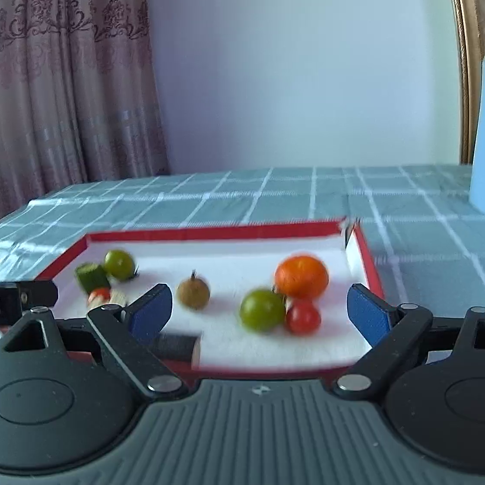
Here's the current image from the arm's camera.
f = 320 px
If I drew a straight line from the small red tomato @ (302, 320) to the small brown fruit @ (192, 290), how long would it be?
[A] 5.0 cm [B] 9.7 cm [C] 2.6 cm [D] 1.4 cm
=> B
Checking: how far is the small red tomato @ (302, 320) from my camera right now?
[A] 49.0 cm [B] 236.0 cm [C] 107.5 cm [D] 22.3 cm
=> D
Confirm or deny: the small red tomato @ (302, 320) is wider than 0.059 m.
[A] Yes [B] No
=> B
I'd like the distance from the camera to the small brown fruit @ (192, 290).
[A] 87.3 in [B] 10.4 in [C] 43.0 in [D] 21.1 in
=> B
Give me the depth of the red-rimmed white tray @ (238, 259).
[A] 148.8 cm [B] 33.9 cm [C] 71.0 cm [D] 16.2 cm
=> B
